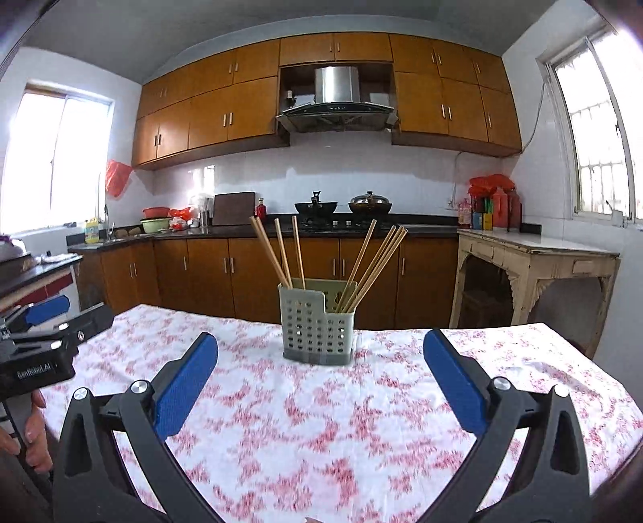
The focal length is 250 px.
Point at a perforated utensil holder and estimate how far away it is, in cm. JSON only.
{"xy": [318, 336], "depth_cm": 40.8}
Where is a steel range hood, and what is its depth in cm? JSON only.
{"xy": [338, 110], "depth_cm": 147.1}
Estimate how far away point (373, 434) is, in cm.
25.3
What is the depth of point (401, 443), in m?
0.232
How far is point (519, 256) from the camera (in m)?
0.710
